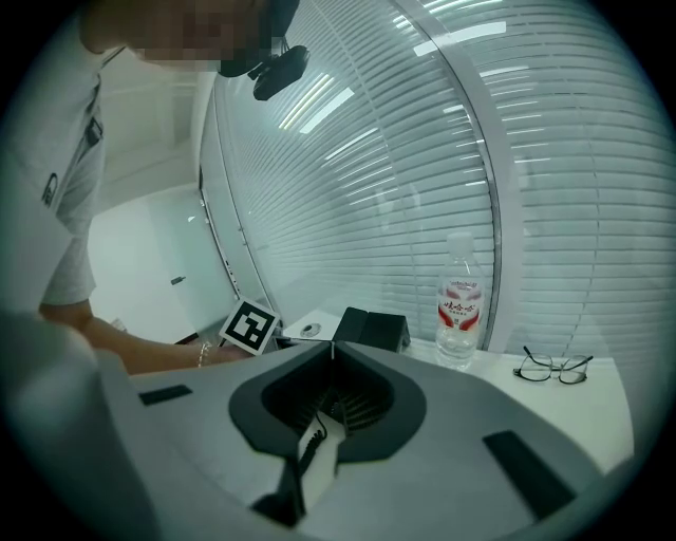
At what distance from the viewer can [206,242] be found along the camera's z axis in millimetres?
2022

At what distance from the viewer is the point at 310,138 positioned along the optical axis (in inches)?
13.10

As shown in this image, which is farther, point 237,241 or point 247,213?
point 237,241

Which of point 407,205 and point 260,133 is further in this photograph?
point 260,133

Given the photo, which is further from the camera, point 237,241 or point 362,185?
point 237,241

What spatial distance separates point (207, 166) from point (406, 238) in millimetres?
1705

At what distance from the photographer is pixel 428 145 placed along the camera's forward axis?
0.20m

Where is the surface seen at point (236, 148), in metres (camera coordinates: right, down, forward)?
(-0.495, -0.577, 0.580)

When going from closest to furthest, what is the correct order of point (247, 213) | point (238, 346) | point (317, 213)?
point (238, 346)
point (317, 213)
point (247, 213)

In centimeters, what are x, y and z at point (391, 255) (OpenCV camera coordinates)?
(11.0, -2.8, 32.5)

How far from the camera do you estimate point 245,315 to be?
0.20m

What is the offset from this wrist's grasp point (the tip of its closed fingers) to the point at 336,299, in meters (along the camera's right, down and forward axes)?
(-0.001, 0.048, 0.403)

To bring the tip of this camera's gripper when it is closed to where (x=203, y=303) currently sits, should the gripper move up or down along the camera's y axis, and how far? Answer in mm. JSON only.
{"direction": "down", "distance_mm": 497}

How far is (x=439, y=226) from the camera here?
0.787ft

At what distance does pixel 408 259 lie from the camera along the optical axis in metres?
0.30

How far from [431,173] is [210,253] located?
9.320 ft

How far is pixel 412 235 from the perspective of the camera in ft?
0.92

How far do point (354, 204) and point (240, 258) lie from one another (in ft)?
3.45

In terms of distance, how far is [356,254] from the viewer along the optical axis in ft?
1.27

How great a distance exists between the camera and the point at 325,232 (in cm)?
42.5

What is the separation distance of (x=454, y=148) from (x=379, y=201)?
16.0 centimetres

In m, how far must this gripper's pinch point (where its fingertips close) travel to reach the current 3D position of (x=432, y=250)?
0.25

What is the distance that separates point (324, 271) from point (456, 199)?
384mm

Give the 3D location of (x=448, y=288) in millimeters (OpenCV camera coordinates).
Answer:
(133, 25, 171)

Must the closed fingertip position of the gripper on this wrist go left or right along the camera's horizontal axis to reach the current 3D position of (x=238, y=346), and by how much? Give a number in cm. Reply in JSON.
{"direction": "left", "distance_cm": 12.6}

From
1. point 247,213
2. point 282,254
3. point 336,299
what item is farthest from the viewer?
point 247,213

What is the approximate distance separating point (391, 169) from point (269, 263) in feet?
2.19
